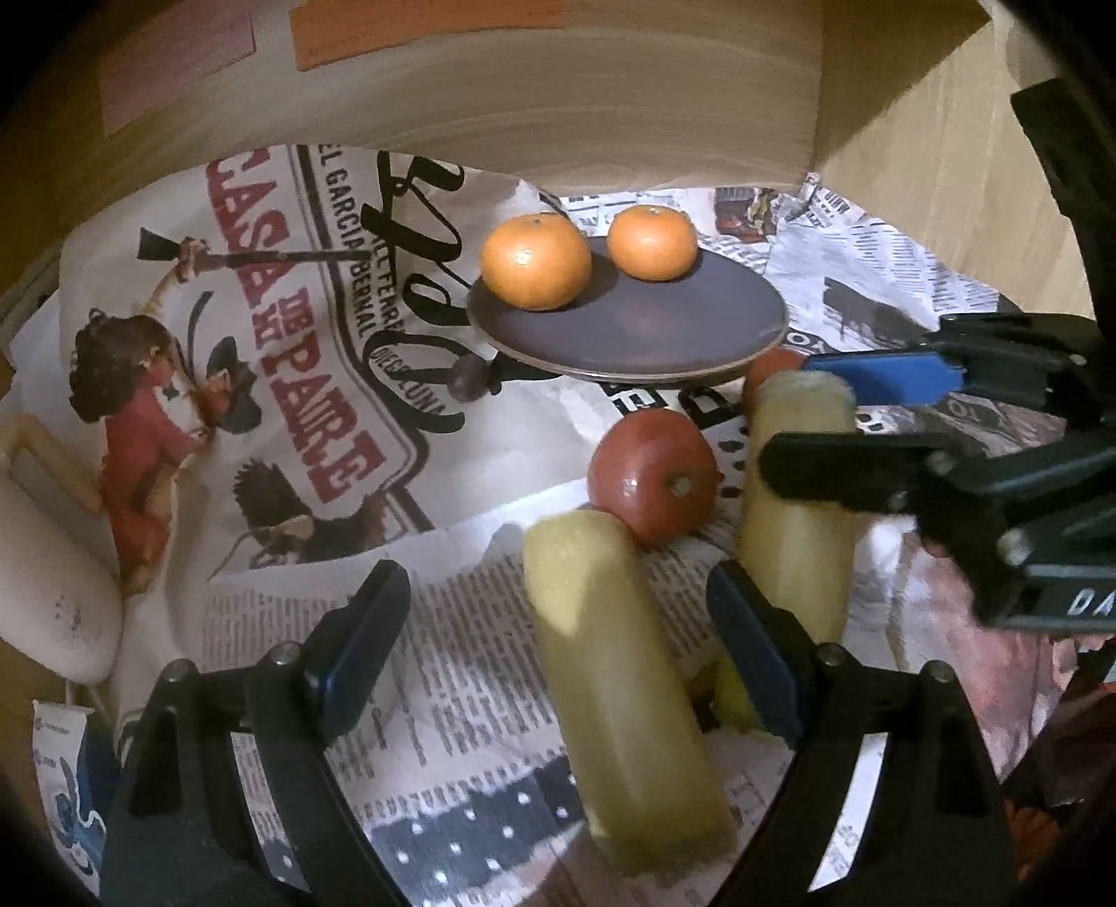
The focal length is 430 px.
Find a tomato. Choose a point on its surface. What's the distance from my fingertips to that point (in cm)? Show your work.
Where the fingertips would meet: pixel (557, 561), depth ≈ 13.1 cm
Tomato: pixel (653, 475), depth ≈ 13.6 cm
Forward = object depth − fingertip depth = 13.6 − 13.1 = 0.5 cm
Right of the fingertips ≈ 3.1 cm
Down from the fingertips ≈ -2.7 cm
Total distance = √(forward² + right² + down²) = √(0.5² + 3.1² + (-2.7)²) = 4.1 cm
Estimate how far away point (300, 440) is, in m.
0.197
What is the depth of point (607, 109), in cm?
28.4
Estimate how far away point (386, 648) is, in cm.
8.9
